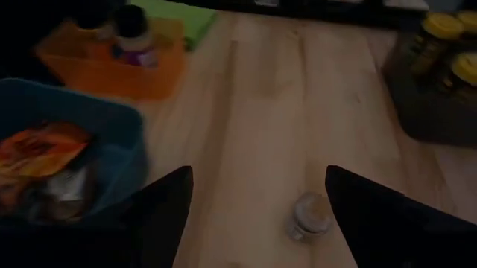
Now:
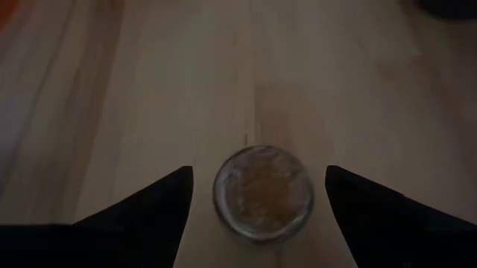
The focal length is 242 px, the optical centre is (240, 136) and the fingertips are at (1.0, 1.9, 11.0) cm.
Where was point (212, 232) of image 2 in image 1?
[279, 233]
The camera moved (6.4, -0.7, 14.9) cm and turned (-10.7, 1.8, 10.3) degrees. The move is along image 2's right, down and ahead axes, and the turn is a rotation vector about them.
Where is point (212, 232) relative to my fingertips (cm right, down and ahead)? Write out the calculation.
In image 1: (279, 233)
Lens distortion: small
Corrected for the turn = (279, 233) rotated by (10.7, -1.8, -10.3) degrees = (281, 176)
Disparity in x = 281 - 212 = 69 px
Pixels from centre = 281 - 240 = 41 px
Depth = (focal length * move right - pixels from centre * move ahead) / disparity = (242 * 6.4 - 41 * 14.9) / 69 = (1548.8 - 610.9) / 69 = 937.9 / 69 = 13.6 cm
Right of the camera = (x - centre x) * depth / focal length = (212 - 240) * 13.6 / 242 = -1.6 cm
Down from the camera = (y - centre y) * depth / focal length = (232 - 136) * 13.6 / 242 = 5.4 cm
Offset = (right, down, depth) - fingertips = (-1.6, 5.4, 13.6) - (1.0, 1.9, 11.0) = (-2.6, 3.5, 2.6) cm
Would the fingertips close on that exact spot? no
